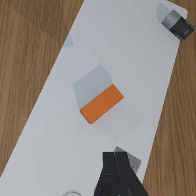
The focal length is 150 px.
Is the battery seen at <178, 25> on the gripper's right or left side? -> right
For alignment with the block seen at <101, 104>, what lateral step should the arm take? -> left: 10 millimeters
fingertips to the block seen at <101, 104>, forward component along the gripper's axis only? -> 121 millimeters
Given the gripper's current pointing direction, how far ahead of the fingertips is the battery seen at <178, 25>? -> 241 millimeters
